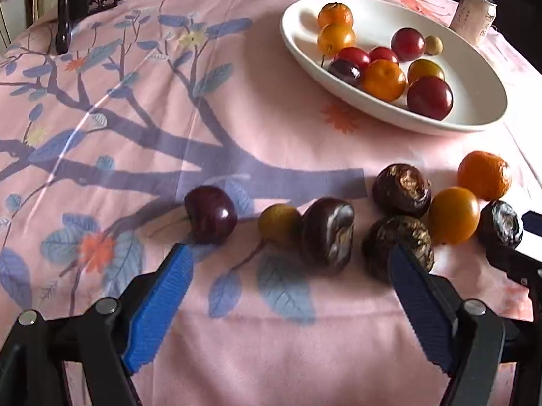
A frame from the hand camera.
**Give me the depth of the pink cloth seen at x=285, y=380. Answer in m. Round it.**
Roughly 0.12 m

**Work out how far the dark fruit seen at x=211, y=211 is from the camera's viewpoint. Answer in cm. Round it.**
Roughly 15 cm

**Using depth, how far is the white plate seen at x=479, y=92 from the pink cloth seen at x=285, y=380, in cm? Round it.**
Roughly 33 cm

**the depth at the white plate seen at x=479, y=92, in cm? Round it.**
Roughly 29 cm

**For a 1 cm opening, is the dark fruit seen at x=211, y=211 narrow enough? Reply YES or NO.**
NO

